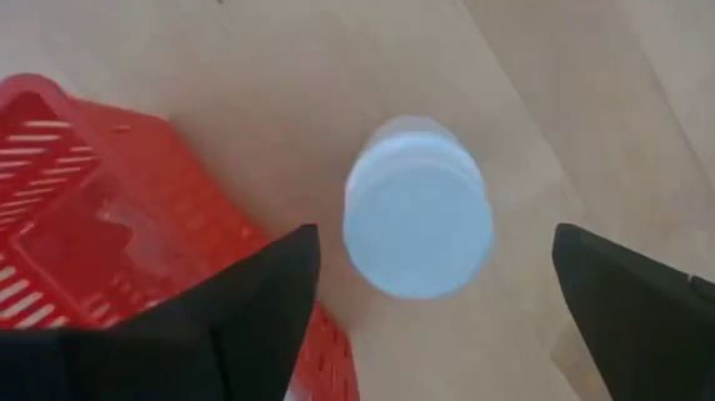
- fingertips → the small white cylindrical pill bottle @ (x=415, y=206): 0.7 in
